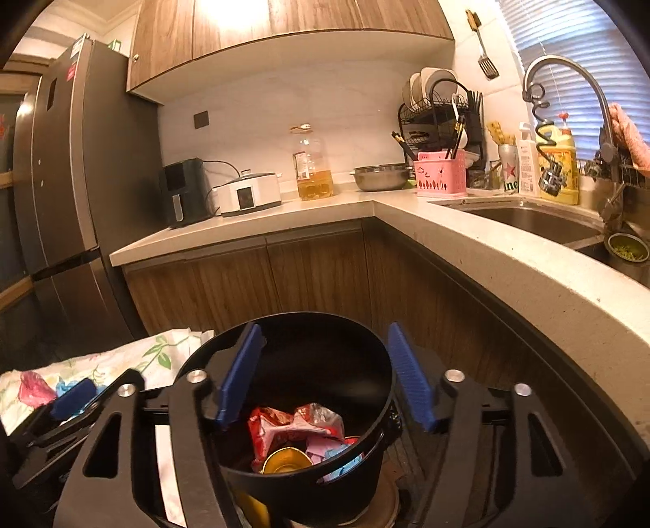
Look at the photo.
Q1. Of the two, the point at (430, 367) and the point at (318, 409), which is closest to the camera?
A1. The point at (430, 367)

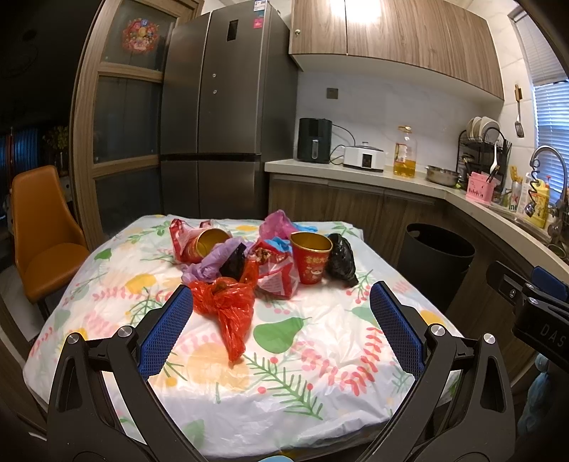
Q2. Of the two, the point at (244, 236) and the point at (421, 172), which is closest to the camera?
A2. The point at (244, 236)

